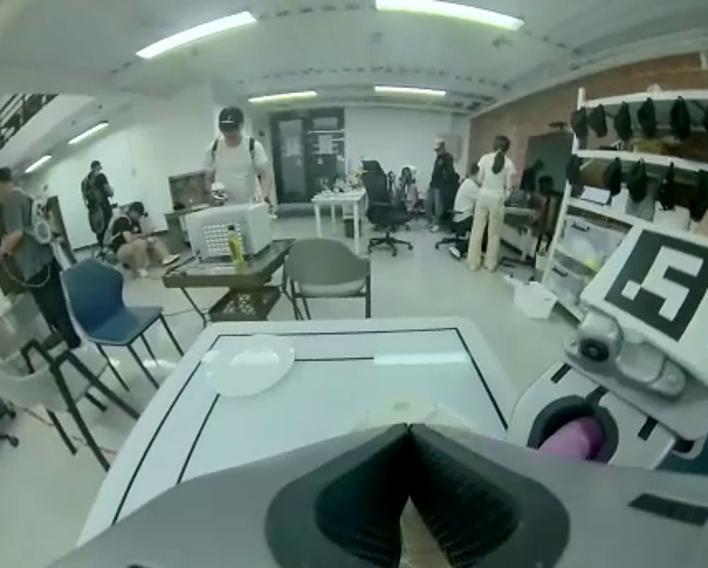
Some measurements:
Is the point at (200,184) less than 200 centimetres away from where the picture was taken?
no

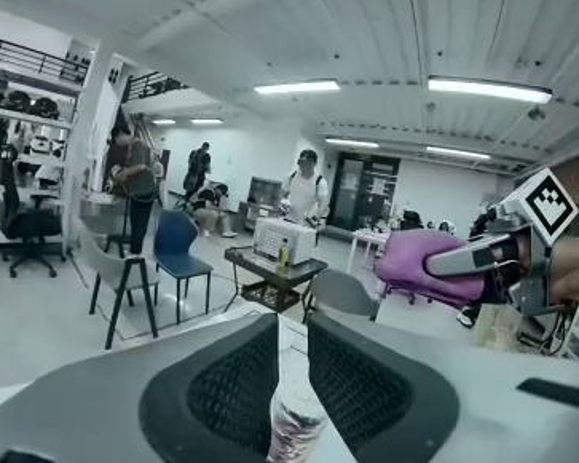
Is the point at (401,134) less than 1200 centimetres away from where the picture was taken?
yes

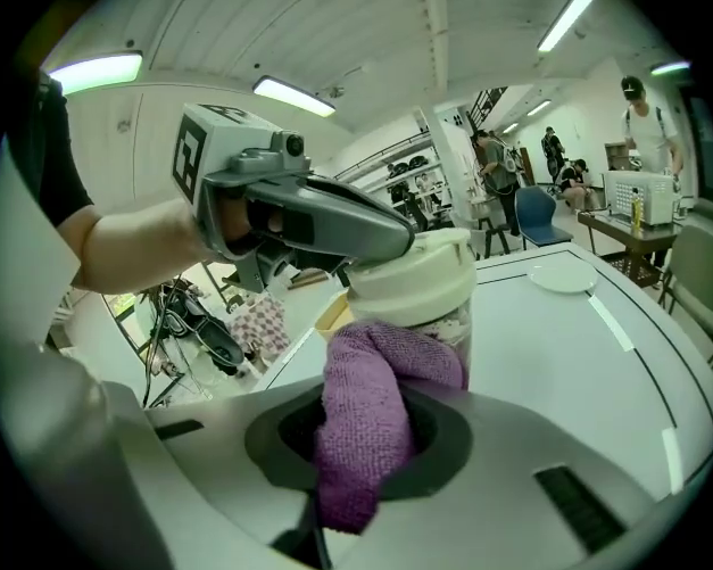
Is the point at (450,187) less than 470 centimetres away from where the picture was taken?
yes

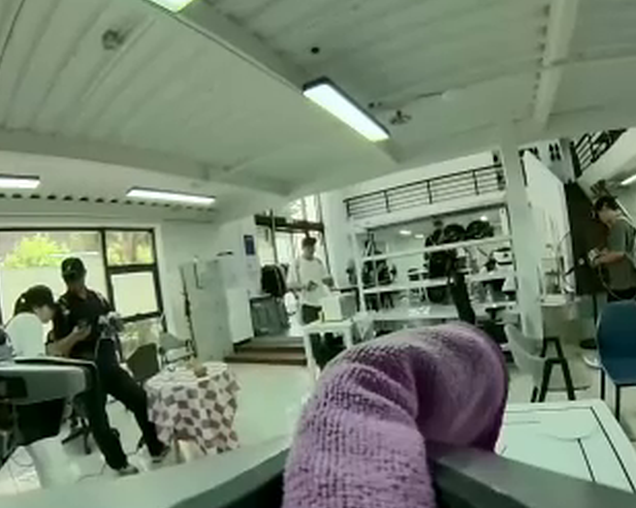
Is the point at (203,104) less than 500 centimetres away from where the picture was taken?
yes

